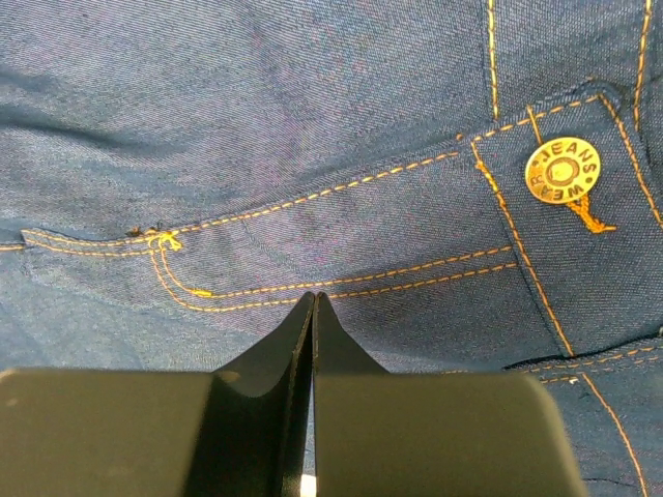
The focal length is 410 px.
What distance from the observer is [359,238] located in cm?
15.1

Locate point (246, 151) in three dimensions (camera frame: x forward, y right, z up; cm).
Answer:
(15.1, -3.2, 3.8)

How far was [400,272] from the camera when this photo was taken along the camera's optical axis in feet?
0.506

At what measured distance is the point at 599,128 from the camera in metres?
0.112

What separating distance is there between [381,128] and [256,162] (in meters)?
0.049

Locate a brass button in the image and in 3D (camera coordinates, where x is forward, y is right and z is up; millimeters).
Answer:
(563,172), at (120, 69, 25)

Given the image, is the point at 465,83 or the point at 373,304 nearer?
the point at 465,83

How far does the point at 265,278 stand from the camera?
17.5cm

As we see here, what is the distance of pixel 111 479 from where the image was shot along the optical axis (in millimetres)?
28

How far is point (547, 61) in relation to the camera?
0.365 feet

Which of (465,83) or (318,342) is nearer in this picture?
(318,342)

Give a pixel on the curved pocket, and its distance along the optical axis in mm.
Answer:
[342,249], 156 mm

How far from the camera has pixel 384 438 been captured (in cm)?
3.0

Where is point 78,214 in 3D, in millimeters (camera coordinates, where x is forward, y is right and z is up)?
(172, -108, 17)

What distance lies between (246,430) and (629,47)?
0.422ft

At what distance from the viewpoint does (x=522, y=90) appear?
117mm

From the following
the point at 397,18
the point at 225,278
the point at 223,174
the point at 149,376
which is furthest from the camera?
the point at 225,278

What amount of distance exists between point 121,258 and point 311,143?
0.339 feet
